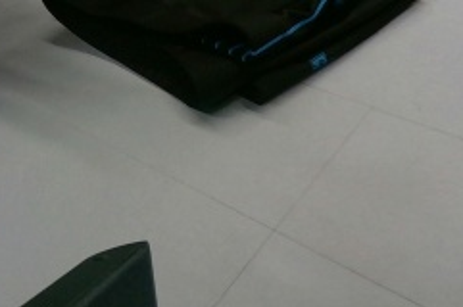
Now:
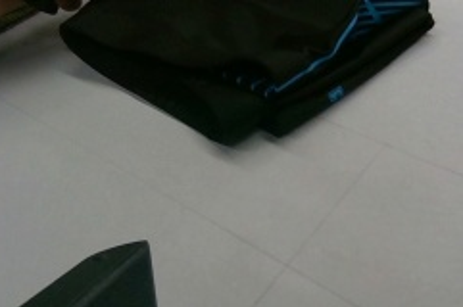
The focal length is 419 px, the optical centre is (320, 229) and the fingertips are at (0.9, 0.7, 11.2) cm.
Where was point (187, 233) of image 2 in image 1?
[171, 202]
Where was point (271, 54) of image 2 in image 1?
[247, 16]
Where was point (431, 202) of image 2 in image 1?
[419, 162]
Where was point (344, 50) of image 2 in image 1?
[327, 12]
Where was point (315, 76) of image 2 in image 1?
[296, 40]
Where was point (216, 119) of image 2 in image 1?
[194, 86]
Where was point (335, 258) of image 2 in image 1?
[323, 221]
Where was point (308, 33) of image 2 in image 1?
out of view
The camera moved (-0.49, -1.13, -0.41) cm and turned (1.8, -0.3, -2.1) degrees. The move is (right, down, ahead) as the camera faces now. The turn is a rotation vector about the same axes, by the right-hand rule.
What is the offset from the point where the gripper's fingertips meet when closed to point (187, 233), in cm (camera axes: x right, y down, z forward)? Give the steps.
In image 1: (171, 202)
Lens distortion: small
With the camera's turn undone = (171, 202) rotated by (-1.8, 0.3, 2.1) degrees = (175, 210)
Shift in y = 210 - 233 = -23 px
Pixels from centre = 210 - 229 = -19 px
Depth = (focal length * move down - pixels from centre * move ahead) / shift = (419 * (-1.13) - (-19) * (-0.41)) / (-23) = (-473.47 - 7.79) / (-23) = -481.26 / (-23) = 20.9 cm
Right of the camera = (x - centre x) * depth / focal length = (187 - 320) * 20.9 / 419 = -6.6 cm
Down from the camera = (y - centre y) * depth / focal length = (233 - 229) * 20.9 / 419 = 0.2 cm
From the fingertips = (right, down, depth) - fingertips = (-6.6, 0.2, 20.9) - (0.9, 0.7, 11.2) = (-7.5, -0.5, 9.7) cm
Is that point where the fingertips would close? no
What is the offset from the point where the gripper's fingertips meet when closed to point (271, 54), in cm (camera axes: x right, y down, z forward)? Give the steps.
In image 1: (247, 16)
Lens distortion: small
With the camera's turn undone = (247, 16) rotated by (-1.8, 0.3, 2.1) degrees = (258, 30)
Shift in y = 30 - 54 = -24 px
Pixels from centre = 30 - 229 = -199 px
Depth = (focal length * move down - pixels from centre * move ahead) / shift = (419 * (-1.13) - (-199) * (-0.41)) / (-24) = (-473.47 - 81.59) / (-24) = -555.06 / (-24) = 23.1 cm
Right of the camera = (x - centre x) * depth / focal length = (271 - 320) * 23.1 / 419 = -2.7 cm
Down from the camera = (y - centre y) * depth / focal length = (54 - 229) * 23.1 / 419 = -9.6 cm
From the fingertips = (right, down, depth) - fingertips = (-2.7, -9.6, 23.1) - (0.9, 0.7, 11.2) = (-3.6, -10.3, 11.9) cm
Is that point where the fingertips would close? no
